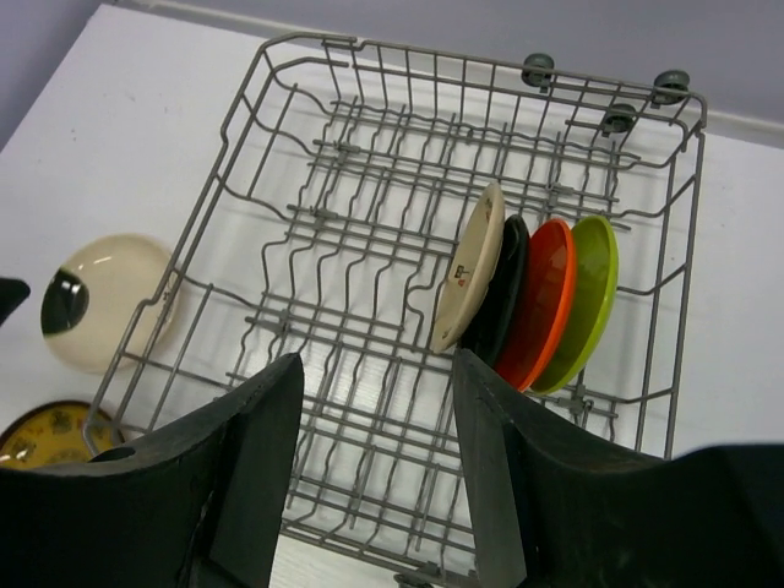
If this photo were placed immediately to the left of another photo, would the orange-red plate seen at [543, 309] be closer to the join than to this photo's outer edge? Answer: yes
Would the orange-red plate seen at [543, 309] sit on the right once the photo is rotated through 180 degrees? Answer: no
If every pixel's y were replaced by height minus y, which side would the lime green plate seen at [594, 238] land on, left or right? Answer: right
